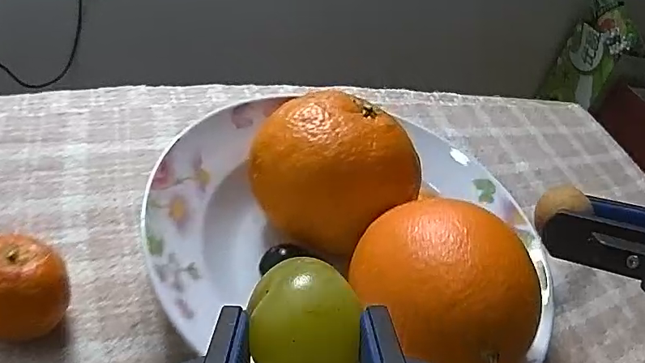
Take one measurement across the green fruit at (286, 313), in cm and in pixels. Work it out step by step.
Real size ≈ 2.7 cm
Edge pixels: (246, 311), (358, 319)
Size in pixels = √((358 - 246)² + (319 - 311)²) = 112 px
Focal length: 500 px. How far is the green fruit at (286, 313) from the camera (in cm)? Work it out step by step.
Distance from the camera = focal length × real size / size in pixels = 500 × 2.7 / 112 = 12.1 cm
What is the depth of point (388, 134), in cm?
19.9
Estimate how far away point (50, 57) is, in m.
0.514
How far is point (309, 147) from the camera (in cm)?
18.8
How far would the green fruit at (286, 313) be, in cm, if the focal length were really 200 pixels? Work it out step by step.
Distance from the camera = focal length × real size / size in pixels = 200 × 2.7 / 112 = 4.8 cm
